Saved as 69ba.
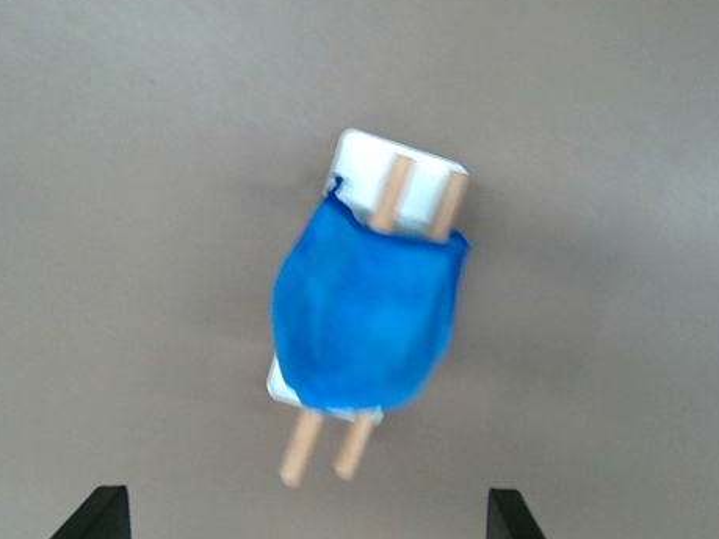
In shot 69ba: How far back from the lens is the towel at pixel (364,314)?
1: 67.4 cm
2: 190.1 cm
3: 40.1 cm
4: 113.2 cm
3
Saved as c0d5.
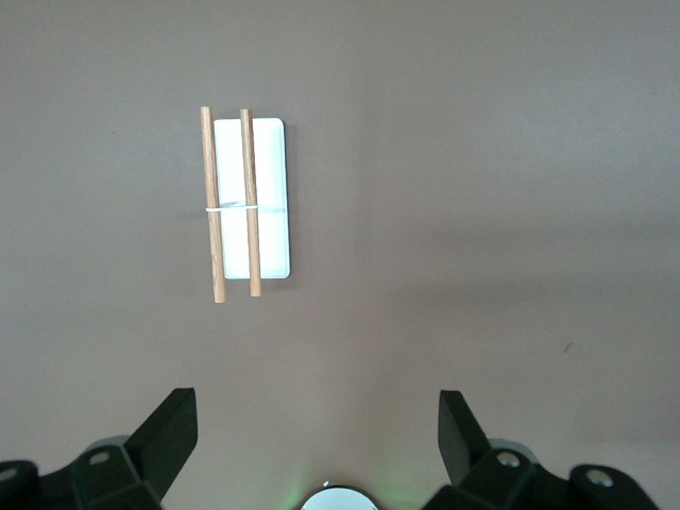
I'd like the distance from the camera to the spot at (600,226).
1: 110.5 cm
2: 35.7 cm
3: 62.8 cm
3
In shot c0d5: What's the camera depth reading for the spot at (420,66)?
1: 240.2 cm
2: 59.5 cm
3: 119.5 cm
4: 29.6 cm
2
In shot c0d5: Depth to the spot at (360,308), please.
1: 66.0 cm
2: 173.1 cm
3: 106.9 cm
1
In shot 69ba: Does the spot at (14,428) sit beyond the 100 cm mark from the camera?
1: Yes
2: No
2
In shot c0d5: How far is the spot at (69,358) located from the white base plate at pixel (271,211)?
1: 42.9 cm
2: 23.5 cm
1
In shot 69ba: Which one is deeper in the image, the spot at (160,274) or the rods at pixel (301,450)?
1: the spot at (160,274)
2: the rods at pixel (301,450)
1
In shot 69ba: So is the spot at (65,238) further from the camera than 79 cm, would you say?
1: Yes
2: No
2
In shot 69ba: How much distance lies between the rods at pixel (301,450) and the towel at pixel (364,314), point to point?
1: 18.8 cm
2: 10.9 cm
2
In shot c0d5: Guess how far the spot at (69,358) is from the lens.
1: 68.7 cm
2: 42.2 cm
1
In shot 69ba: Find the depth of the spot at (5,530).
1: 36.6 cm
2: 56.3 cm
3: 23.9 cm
2
